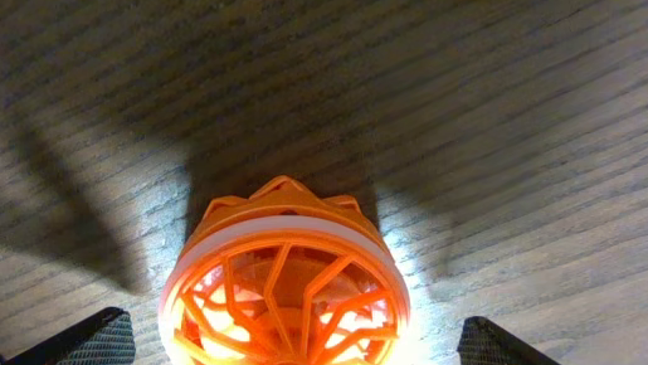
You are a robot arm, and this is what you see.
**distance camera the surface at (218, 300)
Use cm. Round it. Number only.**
8

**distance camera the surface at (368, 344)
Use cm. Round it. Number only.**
8

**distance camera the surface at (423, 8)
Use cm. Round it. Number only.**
8

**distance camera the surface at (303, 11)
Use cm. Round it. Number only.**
8

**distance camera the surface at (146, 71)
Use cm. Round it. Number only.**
8

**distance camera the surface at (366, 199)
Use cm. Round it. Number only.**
10

